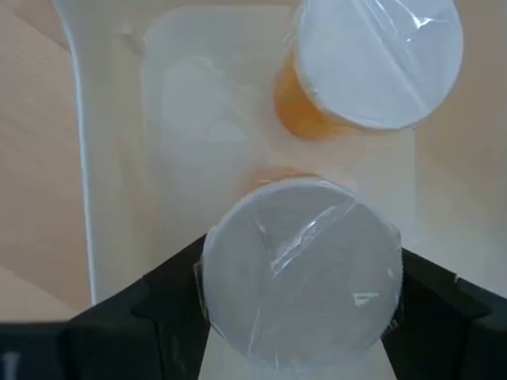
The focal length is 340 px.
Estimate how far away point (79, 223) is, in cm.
15.2
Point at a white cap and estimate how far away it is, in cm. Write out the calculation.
Position in the image: (378, 56)
Edges: (297, 64), (459, 64)
Size in pixels = 459 - 297 = 162 px
Actual size ≈ 4.5 cm
Depth = focal length * actual size / size in pixels = 340 * 4.5 / 162 = 9.4 cm
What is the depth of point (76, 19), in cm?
14.7
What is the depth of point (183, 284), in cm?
7.0
